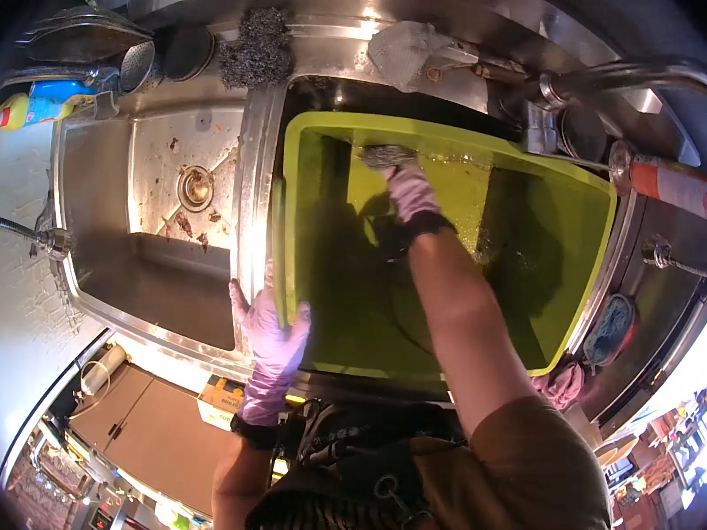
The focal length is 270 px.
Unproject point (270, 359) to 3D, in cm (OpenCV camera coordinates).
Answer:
(-10.7, 12.0, 32.3)

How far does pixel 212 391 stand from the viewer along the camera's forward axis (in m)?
1.27

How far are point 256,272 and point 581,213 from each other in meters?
0.52

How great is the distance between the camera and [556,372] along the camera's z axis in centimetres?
35.9

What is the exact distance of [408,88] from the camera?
23.9 centimetres

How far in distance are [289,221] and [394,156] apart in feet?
0.73

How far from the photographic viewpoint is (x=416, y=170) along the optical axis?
0.40m

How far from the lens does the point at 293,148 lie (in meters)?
0.26

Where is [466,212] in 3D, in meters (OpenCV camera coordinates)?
(0.242, -0.114, 0.543)

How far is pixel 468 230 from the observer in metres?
0.55

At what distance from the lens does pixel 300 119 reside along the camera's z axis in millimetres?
243

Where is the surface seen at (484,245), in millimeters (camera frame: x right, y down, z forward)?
(293, -46, 563)

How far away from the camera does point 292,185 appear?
0.898ft

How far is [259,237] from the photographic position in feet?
1.05

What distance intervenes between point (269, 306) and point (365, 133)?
0.35 metres
